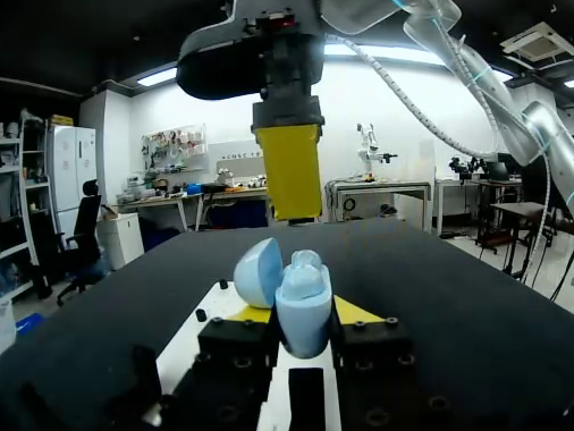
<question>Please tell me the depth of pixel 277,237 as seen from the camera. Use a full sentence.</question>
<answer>Pixel 277,237 has a depth from the camera of 594 mm.</answer>
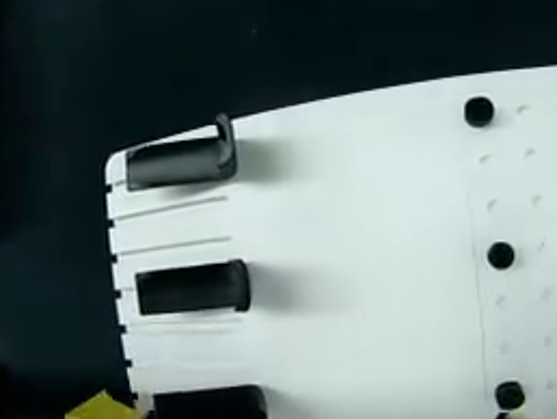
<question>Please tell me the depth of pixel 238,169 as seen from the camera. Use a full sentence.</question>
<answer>Pixel 238,169 has a depth from the camera of 219 mm.</answer>
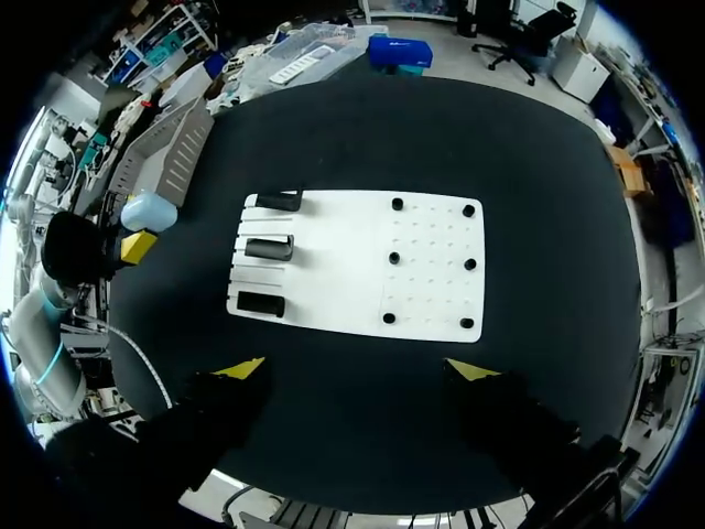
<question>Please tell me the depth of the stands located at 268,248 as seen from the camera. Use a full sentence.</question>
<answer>The stands located at 268,248 has a depth from the camera of 233 mm.</answer>
